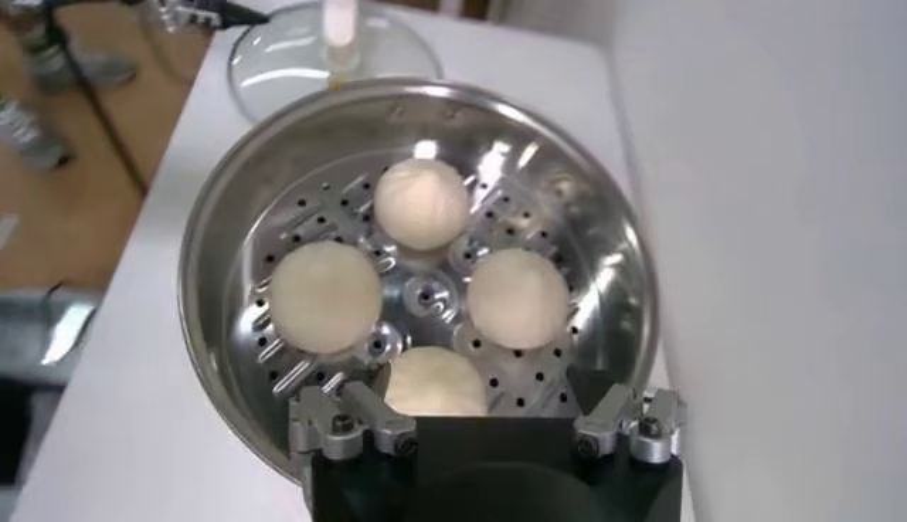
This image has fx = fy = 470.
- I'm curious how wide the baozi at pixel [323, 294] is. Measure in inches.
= 2.9
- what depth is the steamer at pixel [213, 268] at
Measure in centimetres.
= 29.2
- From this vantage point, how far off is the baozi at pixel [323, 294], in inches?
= 11.6
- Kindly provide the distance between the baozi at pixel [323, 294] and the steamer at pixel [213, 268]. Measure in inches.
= 2.8
